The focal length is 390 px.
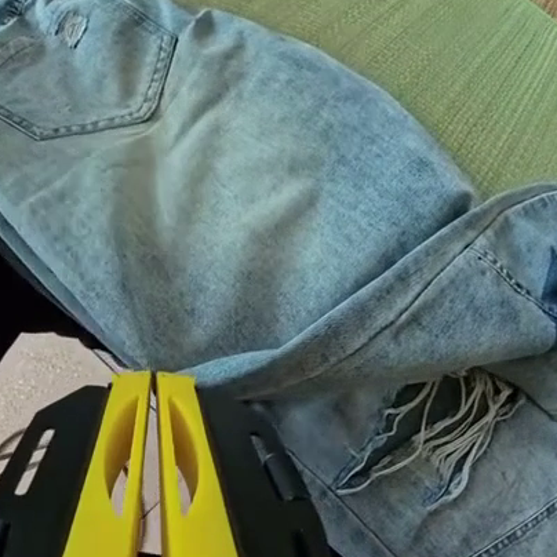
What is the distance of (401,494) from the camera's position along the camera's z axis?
0.908 ft

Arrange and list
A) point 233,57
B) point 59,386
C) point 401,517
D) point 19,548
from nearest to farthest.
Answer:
point 19,548
point 401,517
point 233,57
point 59,386

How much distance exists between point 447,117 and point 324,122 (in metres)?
0.150

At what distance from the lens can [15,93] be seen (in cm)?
32.8

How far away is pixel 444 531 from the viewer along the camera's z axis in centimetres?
26.5

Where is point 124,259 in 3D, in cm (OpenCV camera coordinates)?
(-11.8, -1.8, 29.3)

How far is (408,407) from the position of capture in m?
0.304

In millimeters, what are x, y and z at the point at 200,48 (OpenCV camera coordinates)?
(-61, -237, 372)

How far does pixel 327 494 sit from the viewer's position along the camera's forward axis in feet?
0.906

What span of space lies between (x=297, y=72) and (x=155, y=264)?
9.03 inches

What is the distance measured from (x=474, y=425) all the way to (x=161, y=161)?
338 millimetres

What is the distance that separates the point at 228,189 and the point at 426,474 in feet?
0.916

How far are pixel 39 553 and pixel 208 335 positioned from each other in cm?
24.5

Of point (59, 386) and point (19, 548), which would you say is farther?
point (59, 386)

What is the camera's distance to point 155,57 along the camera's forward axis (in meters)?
0.365

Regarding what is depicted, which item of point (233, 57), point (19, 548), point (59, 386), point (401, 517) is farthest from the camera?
point (59, 386)

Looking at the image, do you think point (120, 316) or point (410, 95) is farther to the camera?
point (410, 95)

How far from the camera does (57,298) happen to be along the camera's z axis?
0.913ft

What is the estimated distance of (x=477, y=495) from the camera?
28.1 centimetres

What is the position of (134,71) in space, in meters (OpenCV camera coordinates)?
(-0.126, -0.215, 0.357)

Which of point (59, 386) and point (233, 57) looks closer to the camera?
point (233, 57)

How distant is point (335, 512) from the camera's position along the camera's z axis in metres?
0.271

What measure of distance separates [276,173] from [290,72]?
0.112m
